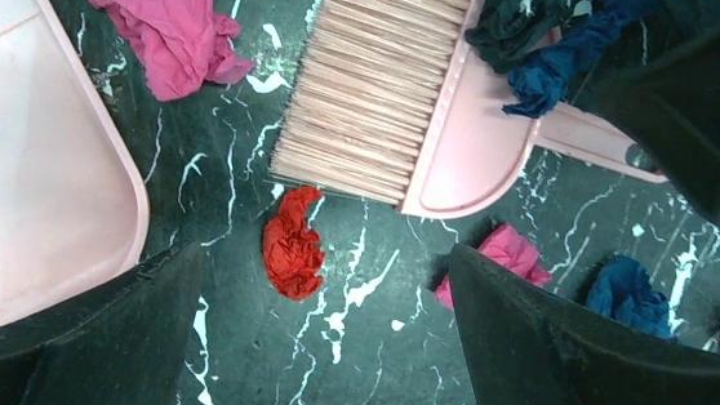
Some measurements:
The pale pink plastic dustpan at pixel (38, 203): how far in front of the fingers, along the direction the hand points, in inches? 2.1 in
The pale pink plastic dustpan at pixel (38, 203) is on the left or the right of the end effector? left
